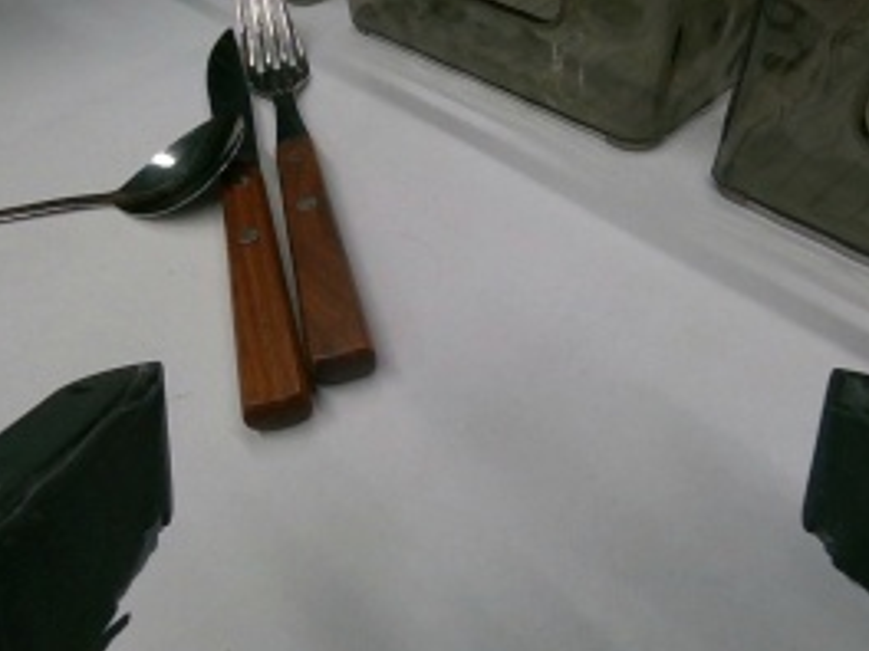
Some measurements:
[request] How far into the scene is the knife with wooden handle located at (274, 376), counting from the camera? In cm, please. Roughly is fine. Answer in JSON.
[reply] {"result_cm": 17}
